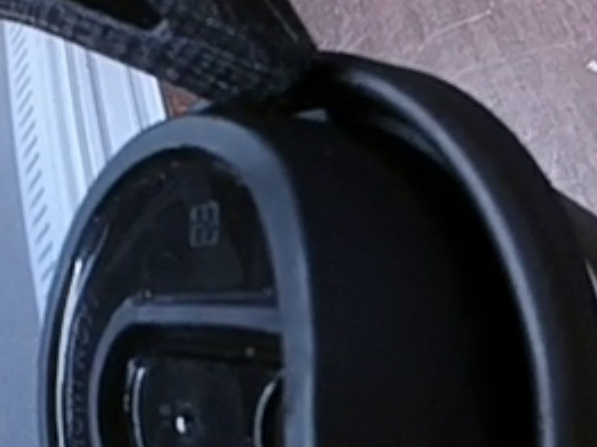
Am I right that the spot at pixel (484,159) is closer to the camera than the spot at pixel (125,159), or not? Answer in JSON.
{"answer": true}

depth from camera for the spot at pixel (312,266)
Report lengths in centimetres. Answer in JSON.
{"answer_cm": 6.3}

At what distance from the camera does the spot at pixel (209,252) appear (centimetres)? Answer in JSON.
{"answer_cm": 8.2}

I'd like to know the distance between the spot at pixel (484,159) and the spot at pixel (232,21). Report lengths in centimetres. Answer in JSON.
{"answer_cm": 3.0}

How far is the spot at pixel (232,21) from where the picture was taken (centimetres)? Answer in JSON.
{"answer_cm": 8.0}

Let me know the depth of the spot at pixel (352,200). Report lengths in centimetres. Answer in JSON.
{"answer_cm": 6.9}

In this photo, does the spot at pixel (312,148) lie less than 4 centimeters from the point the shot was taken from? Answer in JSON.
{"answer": false}

